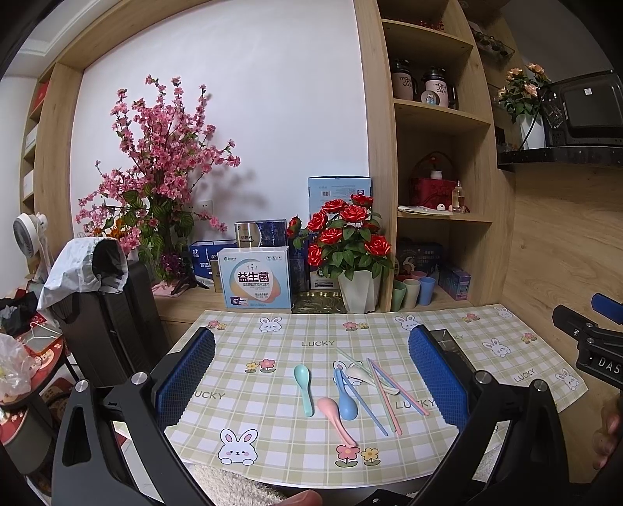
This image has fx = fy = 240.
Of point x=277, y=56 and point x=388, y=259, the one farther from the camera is point x=277, y=56.
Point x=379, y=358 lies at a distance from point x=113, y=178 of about 1217 mm.
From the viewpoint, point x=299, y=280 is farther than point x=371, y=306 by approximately 195 mm.
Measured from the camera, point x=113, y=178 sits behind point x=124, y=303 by 116 mm.
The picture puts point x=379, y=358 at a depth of 575 mm.
